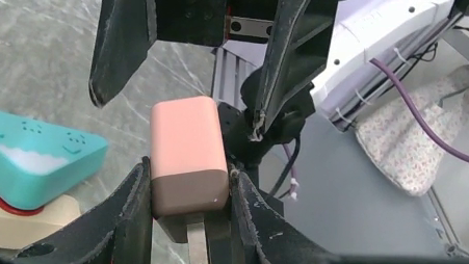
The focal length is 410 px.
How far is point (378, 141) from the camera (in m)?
0.802
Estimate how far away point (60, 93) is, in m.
0.478
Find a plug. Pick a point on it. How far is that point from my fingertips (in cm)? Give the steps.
Where the fingertips would meet: at (196, 177), depth ≈ 14.9 cm
Plug: at (187, 162), depth ≈ 13.6 cm
Forward = object depth - fingertip depth = 13.6 - 14.9 = -1.3 cm
Right of the fingertips ≈ -0.2 cm
Down from the fingertips ≈ -0.7 cm
Total distance = sqrt(forward^2 + right^2 + down^2) = sqrt((-1.3)^2 + (-0.2)^2 + (-0.7)^2) = 1.5 cm
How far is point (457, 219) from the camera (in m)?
0.899
